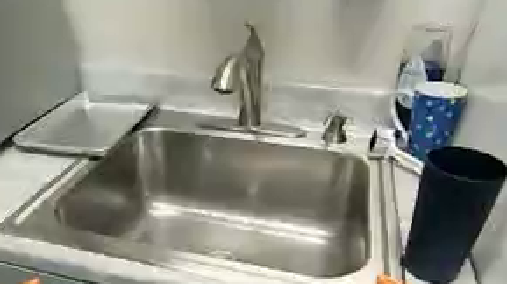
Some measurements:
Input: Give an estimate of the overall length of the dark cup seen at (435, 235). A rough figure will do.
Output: 18 centimeters.
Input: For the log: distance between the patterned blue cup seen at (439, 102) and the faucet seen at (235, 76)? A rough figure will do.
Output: 37 centimeters.
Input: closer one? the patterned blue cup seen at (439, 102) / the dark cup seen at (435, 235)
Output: The dark cup.
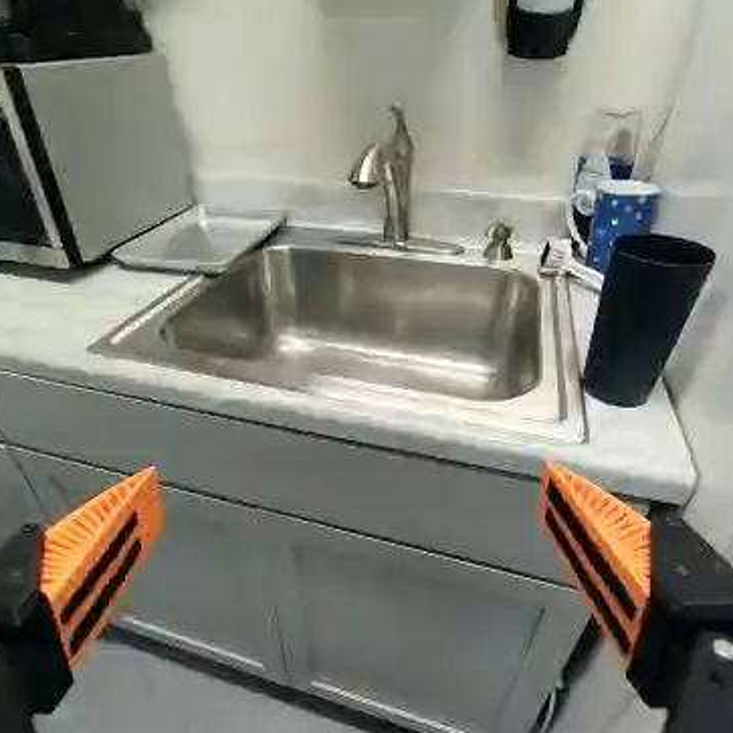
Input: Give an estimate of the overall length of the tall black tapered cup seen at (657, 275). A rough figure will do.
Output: 18 centimeters.
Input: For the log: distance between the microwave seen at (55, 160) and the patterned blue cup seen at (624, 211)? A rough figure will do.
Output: 87 centimeters.
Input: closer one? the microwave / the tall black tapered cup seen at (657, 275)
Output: The tall black tapered cup.
